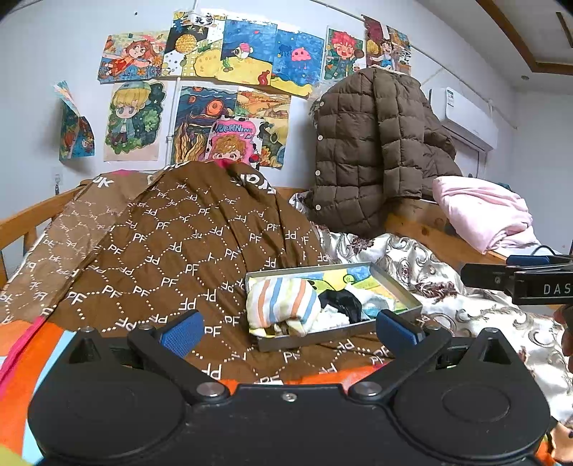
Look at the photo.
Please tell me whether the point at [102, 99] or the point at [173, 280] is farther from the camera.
the point at [102, 99]
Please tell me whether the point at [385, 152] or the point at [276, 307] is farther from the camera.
the point at [385, 152]
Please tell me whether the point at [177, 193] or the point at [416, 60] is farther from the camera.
the point at [416, 60]
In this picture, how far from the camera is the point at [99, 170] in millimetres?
942 millimeters
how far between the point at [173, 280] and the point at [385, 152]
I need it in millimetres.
745 millimeters
